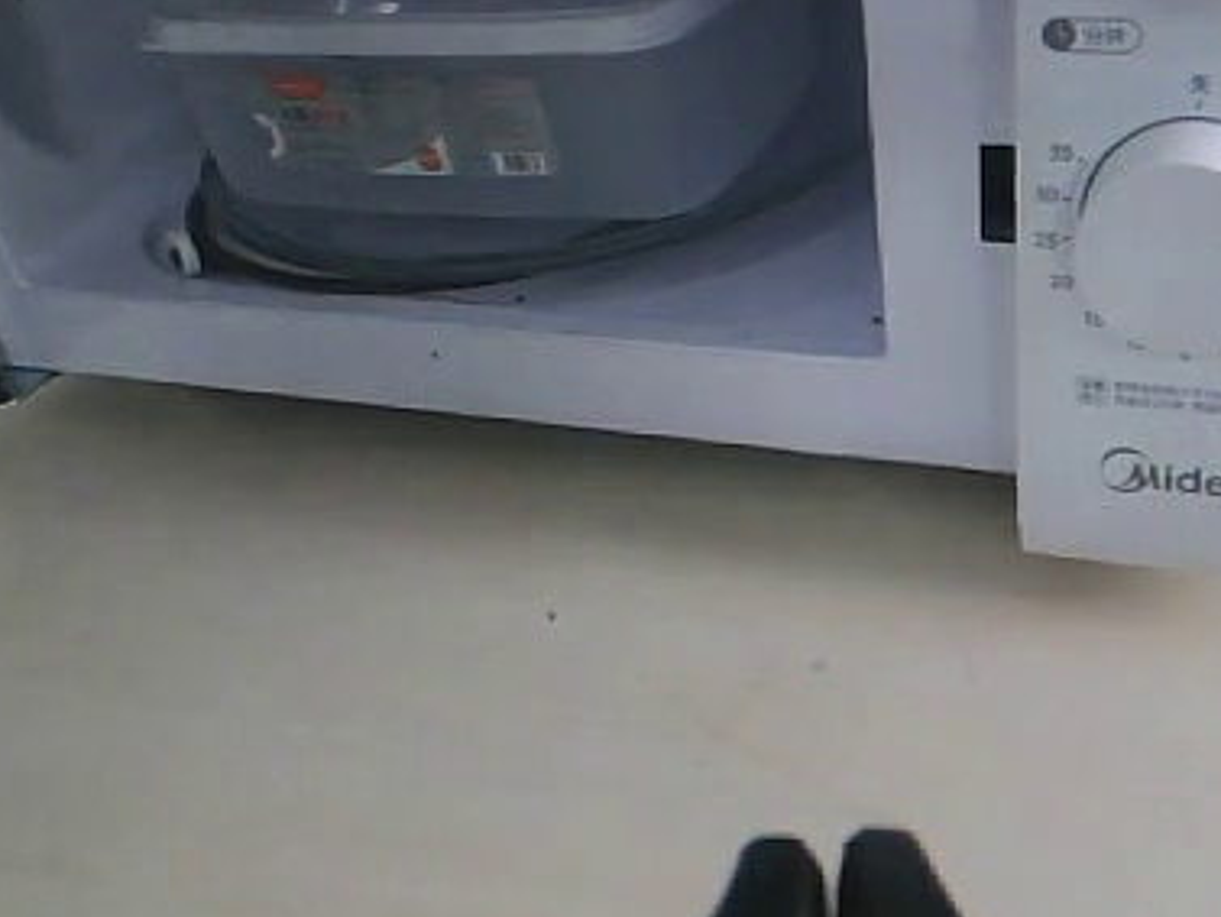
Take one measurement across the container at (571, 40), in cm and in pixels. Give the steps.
Physical span ≈ 18.8 cm
Edge pixels: (173, 61), (811, 38)
Span in the image = √((811 - 173)² + (61 - 38)²) = 638 px
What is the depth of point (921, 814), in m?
0.350
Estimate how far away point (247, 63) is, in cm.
46.4
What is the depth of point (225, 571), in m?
0.448
